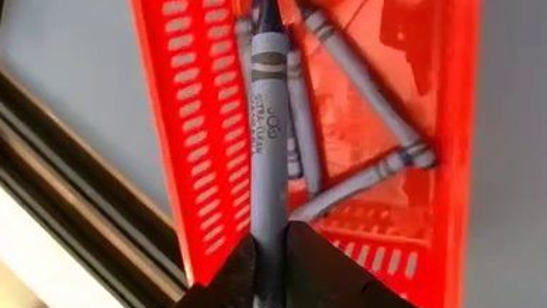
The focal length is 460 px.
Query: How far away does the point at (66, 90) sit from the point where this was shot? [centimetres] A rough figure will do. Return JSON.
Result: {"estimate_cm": 28}
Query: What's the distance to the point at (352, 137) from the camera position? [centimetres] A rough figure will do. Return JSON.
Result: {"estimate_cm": 21}
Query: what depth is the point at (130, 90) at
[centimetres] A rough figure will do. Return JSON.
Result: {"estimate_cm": 26}
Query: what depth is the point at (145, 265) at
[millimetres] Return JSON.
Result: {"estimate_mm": 292}
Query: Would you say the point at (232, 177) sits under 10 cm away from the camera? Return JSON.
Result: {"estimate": false}
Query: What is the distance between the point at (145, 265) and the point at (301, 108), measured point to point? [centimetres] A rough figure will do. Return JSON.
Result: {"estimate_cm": 16}
